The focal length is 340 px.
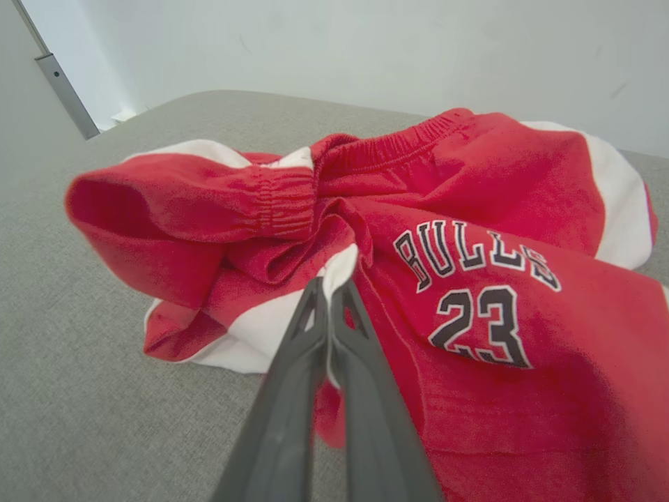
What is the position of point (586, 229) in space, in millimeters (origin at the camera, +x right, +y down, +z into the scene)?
(112, -10, 147)

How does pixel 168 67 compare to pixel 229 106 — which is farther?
pixel 168 67

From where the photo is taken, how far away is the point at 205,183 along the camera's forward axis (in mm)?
116

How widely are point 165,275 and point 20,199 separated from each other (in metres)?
0.36

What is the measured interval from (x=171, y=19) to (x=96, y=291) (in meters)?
0.71

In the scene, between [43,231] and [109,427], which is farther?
[43,231]

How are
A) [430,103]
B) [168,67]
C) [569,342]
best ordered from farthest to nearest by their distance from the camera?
[168,67]
[430,103]
[569,342]

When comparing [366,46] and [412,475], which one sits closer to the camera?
[412,475]

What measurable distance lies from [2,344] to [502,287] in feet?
0.93

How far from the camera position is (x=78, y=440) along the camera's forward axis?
0.15m

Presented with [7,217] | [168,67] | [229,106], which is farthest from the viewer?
[168,67]

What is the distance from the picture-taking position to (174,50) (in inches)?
29.66

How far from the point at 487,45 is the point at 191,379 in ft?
1.55

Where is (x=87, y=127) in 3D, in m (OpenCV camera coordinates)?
(-0.676, -0.337, 0.949)

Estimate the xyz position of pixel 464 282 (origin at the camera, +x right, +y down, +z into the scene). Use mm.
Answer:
(49, 12, 127)

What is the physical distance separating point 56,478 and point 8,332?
0.398 ft

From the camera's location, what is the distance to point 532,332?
0.341 feet

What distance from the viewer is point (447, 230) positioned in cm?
13.2

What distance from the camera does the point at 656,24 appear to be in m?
0.32

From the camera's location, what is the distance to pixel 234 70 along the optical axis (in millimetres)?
683

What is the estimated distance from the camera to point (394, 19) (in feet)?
1.51

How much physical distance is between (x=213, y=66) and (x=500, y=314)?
0.78 meters

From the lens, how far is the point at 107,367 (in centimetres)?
17.3
